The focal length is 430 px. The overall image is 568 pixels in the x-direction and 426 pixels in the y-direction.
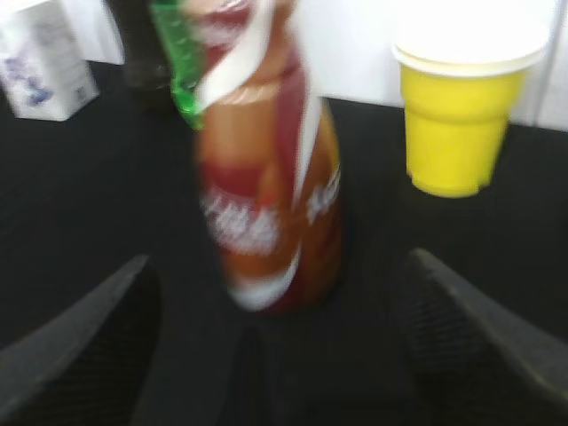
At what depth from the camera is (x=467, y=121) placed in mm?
256

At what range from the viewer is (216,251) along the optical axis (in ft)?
0.90

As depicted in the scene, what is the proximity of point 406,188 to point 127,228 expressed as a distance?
0.19 meters

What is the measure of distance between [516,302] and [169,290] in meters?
0.19

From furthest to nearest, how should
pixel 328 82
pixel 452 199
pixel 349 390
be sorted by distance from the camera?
1. pixel 328 82
2. pixel 452 199
3. pixel 349 390

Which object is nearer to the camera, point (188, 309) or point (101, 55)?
point (188, 309)

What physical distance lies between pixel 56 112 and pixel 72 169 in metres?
0.10

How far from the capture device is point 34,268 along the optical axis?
0.28m

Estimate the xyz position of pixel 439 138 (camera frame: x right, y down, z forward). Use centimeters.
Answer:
(9.5, -3.6, 26.9)

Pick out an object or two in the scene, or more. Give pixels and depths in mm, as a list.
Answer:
- coffee [266,178]: 166 mm
- yellow cup [467,115]: 254 mm

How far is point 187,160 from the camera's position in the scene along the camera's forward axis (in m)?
0.35

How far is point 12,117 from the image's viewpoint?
1.536 feet

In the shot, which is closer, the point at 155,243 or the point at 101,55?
the point at 155,243

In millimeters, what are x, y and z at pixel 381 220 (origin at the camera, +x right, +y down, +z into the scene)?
(61, 15, 277)

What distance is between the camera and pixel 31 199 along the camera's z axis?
0.34 metres

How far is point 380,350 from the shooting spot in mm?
211

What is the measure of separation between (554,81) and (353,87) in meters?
0.16

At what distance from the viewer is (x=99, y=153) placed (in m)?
0.38
